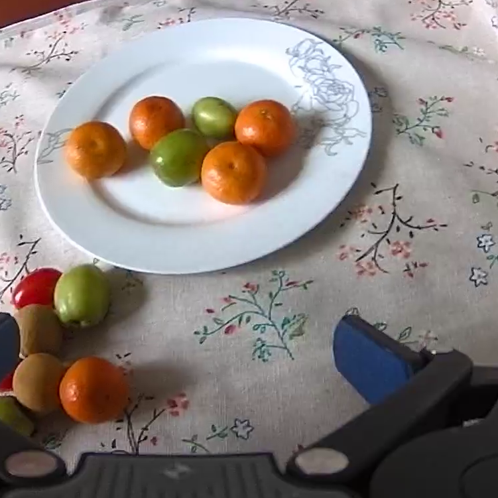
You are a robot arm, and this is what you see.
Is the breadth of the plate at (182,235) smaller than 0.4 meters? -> Yes
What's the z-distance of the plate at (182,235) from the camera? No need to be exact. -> 25 centimeters
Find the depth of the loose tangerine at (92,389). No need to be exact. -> 20 centimeters
